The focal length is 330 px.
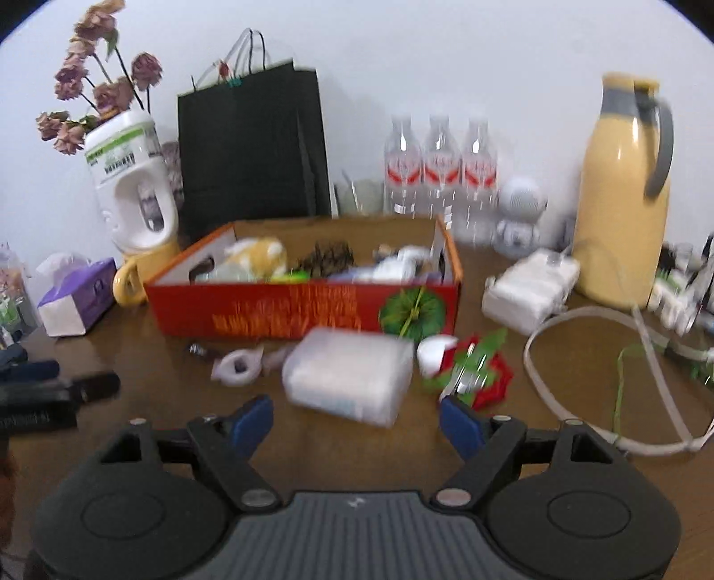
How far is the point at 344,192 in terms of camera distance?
547 mm

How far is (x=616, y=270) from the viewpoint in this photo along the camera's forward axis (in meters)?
0.324

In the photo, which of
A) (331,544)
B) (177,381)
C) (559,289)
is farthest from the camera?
(559,289)

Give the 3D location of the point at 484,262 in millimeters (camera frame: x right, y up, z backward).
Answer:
(196, 91, -478)

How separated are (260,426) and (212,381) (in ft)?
0.628

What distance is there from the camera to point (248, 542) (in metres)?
0.043

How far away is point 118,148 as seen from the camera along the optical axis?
318mm

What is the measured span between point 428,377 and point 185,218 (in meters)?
0.540

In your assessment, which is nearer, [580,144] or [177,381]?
[177,381]

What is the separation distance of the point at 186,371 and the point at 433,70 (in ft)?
1.864

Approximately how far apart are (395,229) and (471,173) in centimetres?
16.1

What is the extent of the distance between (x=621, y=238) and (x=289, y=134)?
48.3 cm

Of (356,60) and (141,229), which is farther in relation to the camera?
(356,60)

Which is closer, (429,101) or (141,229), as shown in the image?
(141,229)

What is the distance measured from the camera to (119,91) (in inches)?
13.85

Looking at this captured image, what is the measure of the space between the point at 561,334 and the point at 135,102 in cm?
75.1

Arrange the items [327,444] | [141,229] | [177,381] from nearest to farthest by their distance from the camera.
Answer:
[327,444], [177,381], [141,229]

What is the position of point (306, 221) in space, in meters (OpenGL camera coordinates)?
(-0.075, 0.149, -0.477)

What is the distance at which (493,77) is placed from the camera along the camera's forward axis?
1.336 feet

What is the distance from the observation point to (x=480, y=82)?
41.9 centimetres

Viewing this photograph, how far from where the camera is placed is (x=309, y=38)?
0.427 meters

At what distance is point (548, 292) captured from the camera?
318mm

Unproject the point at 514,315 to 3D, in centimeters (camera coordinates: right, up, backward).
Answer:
(16.4, 0.7, -31.9)
